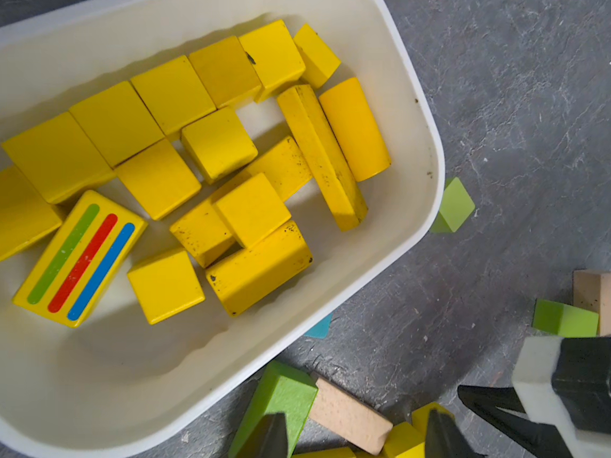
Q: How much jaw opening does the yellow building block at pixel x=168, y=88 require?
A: approximately 3.0 centimetres
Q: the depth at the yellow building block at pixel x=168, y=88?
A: approximately 18.5 centimetres
